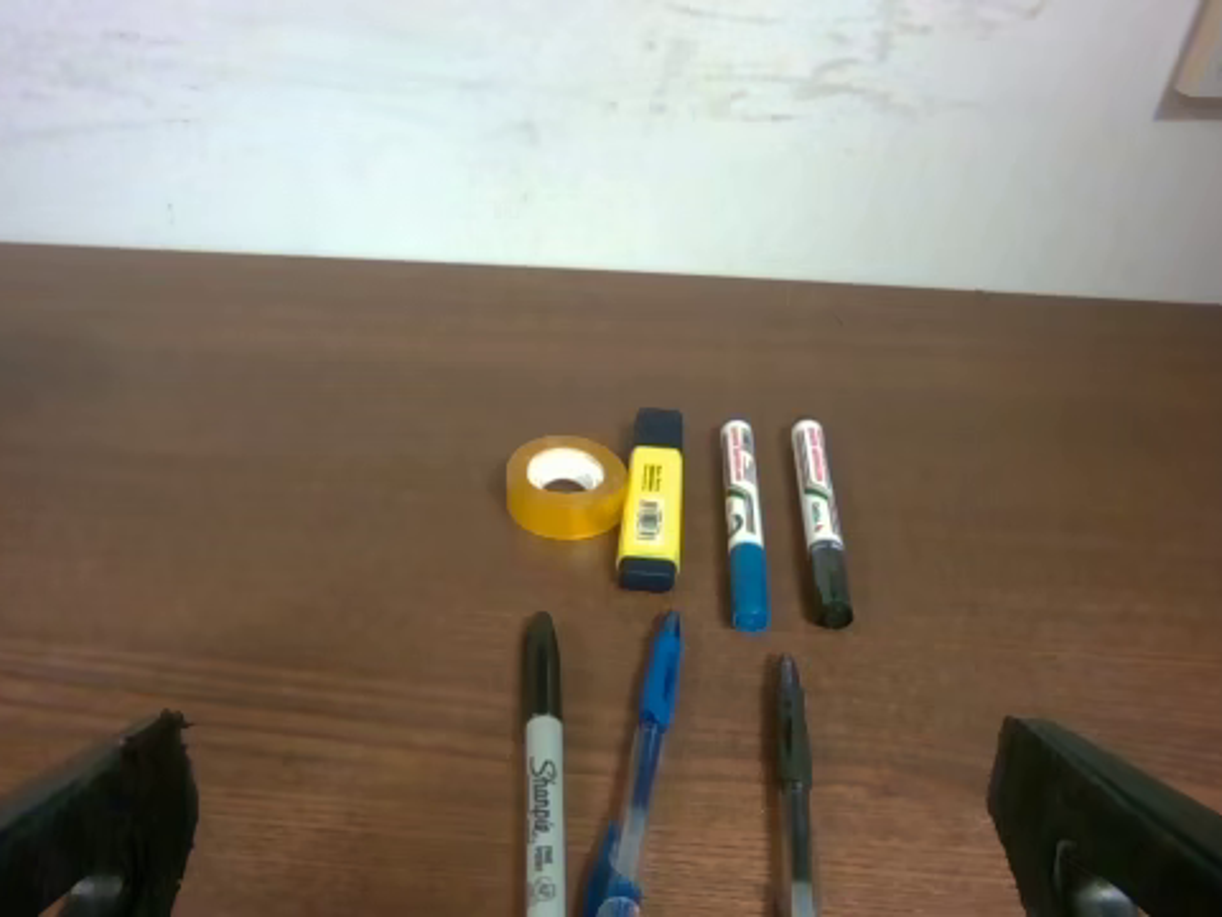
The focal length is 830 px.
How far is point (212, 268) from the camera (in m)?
0.60
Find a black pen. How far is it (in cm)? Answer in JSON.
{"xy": [793, 701], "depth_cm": 29.3}
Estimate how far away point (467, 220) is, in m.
0.60
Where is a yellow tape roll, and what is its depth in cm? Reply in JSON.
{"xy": [566, 518], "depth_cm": 36.7}
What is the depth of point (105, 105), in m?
0.57
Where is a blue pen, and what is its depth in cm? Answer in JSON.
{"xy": [742, 495], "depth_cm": 37.8}
